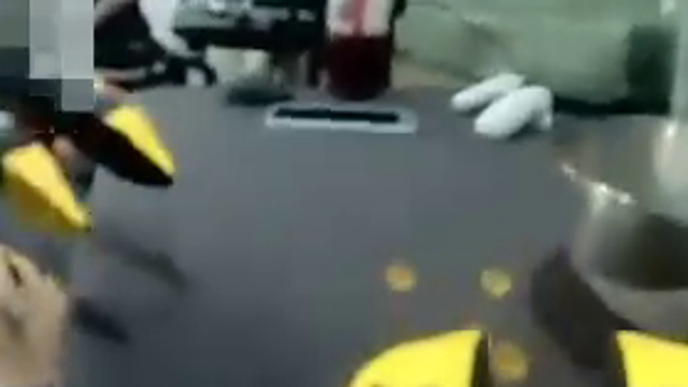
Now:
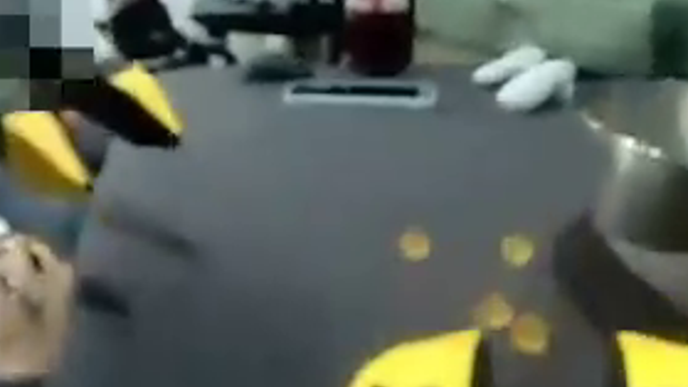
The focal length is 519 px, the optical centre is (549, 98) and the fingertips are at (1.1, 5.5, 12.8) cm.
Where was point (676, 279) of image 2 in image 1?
[652, 316]
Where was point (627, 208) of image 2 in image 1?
[601, 247]
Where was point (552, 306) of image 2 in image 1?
[530, 337]
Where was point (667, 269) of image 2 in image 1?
[642, 306]
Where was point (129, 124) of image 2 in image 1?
[124, 164]
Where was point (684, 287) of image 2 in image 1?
[659, 322]
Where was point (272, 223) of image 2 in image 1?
[259, 249]
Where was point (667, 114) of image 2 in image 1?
[640, 152]
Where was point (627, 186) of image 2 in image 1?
[600, 228]
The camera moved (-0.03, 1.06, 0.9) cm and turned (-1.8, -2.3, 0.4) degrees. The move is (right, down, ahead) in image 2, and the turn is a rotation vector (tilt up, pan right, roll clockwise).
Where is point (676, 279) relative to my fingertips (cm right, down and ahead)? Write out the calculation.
Match in image 1: (652, 316)
Lens distortion: too large to triangulate
Depth by eye ≈ 17.5 cm
Right of the camera ≈ 4.6 cm
Down from the camera ≈ 6.5 cm
From the fingertips = (right, down, depth) − fingertips = (4.6, 6.5, 17.5) − (1.1, 5.5, 12.8) = (3.5, 1.0, 4.7) cm
Between the fingers? no
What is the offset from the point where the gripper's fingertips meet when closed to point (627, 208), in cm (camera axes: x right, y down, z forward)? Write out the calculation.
Match in image 1: (601, 247)
Lens distortion: too large to triangulate
Depth by eye ≈ 18.1 cm
Right of the camera = (x − centre x) × depth ÷ focal length = (627 − 549) × 18.1 ÷ 519 = 2.7 cm
Down from the camera = (y − centre y) × depth ÷ focal length = (208 − 98) × 18.1 ÷ 519 = 3.8 cm
From the fingertips = (right, down, depth) − fingertips = (2.7, 3.8, 18.1) − (1.1, 5.5, 12.8) = (1.6, -1.7, 5.3) cm
Between the fingers? no
